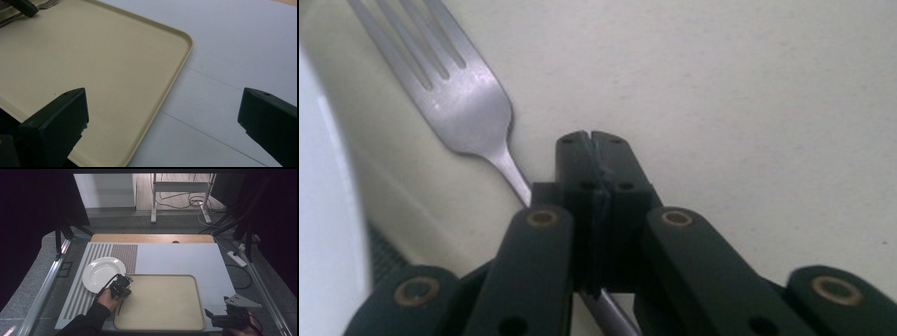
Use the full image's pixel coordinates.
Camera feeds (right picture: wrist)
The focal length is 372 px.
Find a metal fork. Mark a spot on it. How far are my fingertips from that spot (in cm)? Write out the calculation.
Where the fingertips would meet: at (579, 184), depth ≈ 10.8 cm
Metal fork: at (459, 89), depth ≈ 10.6 cm
Ahead = object depth − fingertip depth = 10.6 − 10.8 = -0.2 cm
Right of the fingertips ≈ -3.4 cm
Down from the fingertips ≈ -2.7 cm
Distance = √(ahead² + right² + down²) = √((-0.2)² + (-3.4)² + (-2.7)²) = 4.3 cm
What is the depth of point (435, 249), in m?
0.103
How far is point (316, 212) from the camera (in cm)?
7.9
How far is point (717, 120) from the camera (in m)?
0.110
